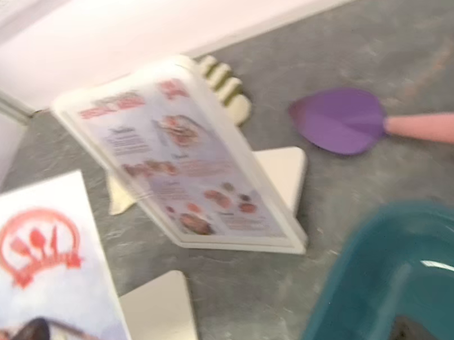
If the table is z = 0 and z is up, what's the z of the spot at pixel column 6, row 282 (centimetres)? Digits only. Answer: 26.6
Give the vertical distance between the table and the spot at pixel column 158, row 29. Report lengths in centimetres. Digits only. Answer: 5.8
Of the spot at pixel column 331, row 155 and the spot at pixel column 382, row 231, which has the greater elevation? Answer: spot at pixel column 382, row 231
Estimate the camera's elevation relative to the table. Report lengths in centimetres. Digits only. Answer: 34.2
